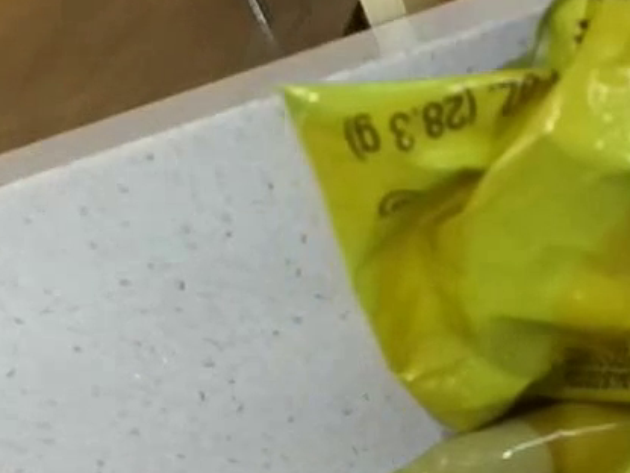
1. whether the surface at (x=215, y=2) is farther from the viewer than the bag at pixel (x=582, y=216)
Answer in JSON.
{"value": true}
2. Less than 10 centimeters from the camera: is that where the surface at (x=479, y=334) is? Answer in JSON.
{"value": false}
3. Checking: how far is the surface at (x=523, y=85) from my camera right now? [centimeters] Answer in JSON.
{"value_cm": 15.1}
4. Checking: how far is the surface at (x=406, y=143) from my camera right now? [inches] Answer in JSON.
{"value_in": 6.1}
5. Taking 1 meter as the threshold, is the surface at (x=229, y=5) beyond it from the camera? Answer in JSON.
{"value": false}
